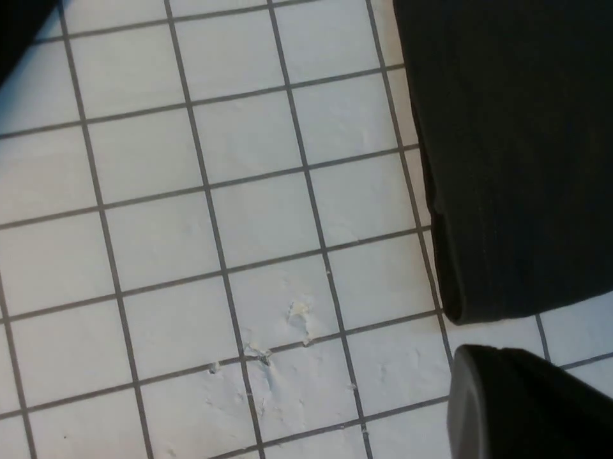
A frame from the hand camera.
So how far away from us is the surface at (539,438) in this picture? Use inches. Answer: Around 3.1in.
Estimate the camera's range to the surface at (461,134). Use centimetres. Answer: Somewhere near 27.7cm.
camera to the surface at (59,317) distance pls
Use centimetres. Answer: Roughly 24.7cm.
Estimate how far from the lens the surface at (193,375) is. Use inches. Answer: It's roughly 10.0in from the lens.
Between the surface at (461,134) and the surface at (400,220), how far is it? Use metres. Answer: Straight line: 0.049m.
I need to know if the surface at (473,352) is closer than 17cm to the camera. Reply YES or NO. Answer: YES
